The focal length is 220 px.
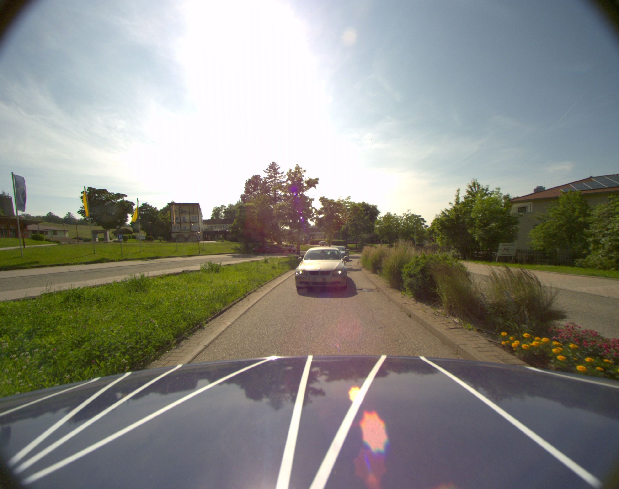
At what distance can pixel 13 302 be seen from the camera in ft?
21.5

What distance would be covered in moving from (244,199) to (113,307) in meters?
66.6

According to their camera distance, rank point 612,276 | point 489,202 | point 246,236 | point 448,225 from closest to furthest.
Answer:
point 612,276
point 489,202
point 448,225
point 246,236

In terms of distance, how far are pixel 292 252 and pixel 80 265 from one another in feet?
100.0

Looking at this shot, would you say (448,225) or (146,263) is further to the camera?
(146,263)

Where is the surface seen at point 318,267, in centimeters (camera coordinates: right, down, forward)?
(28, 75, 801)

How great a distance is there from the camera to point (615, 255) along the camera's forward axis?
28.0ft

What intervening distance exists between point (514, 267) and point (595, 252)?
9.96 feet

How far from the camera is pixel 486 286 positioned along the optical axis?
386 cm

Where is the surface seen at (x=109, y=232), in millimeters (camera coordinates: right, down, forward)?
(-57174, -4122, 61741)

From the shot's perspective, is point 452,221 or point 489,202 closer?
point 489,202

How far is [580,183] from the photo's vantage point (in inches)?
1204

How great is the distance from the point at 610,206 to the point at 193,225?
79635 mm

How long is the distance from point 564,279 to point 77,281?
73.9ft

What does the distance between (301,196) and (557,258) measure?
17241 mm

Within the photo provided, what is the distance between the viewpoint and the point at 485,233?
1448cm

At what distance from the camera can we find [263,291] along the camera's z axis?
757 centimetres

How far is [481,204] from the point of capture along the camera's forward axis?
47.7 feet

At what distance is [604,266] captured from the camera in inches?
343

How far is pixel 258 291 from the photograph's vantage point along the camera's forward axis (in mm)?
7399

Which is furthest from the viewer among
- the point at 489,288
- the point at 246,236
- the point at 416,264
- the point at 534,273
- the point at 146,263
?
the point at 246,236

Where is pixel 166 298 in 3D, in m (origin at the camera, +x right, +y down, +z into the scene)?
(-3.83, 1.37, 5.77)

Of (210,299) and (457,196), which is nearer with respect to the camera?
(210,299)
